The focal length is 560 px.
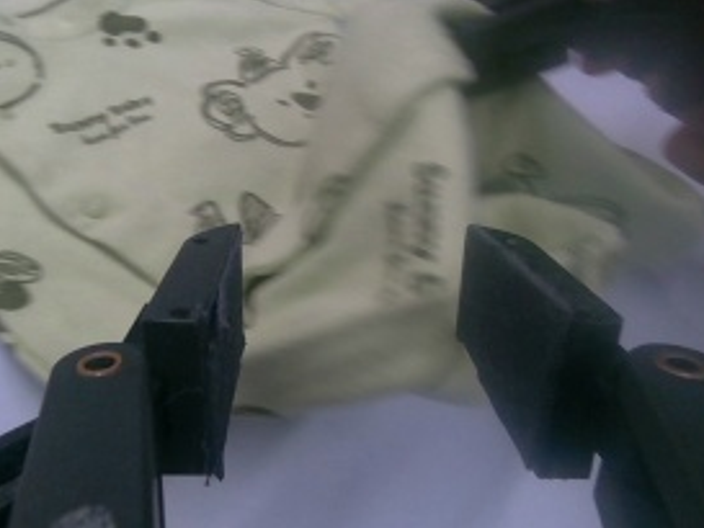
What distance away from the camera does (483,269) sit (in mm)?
99

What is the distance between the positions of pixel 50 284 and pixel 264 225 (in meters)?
0.08

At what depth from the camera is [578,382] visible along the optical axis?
7.7 cm

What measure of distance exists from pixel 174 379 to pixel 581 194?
15.4 centimetres

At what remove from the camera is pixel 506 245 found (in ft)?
0.32

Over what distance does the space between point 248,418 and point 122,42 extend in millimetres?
204

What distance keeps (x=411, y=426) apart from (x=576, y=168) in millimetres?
98

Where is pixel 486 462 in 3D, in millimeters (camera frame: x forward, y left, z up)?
(183, -42, -63)

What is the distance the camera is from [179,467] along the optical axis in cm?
7.6

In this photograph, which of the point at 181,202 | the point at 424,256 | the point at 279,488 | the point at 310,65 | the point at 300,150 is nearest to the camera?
the point at 424,256

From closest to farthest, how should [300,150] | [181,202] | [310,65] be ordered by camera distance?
[181,202] → [300,150] → [310,65]

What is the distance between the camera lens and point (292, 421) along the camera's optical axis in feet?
0.57

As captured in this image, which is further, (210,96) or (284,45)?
(284,45)

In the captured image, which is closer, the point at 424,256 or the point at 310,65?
the point at 424,256

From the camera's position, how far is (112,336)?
171mm

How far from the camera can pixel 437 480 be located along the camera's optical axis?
17.5cm

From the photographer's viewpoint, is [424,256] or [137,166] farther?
[137,166]

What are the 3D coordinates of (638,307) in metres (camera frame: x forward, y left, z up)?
(0.245, -0.118, -0.018)

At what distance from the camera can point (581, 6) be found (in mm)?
167

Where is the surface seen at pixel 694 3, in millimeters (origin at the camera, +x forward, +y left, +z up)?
(169, -97, 74)

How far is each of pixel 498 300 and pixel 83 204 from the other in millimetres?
166

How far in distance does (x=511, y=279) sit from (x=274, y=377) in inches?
2.70

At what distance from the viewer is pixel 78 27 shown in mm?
267
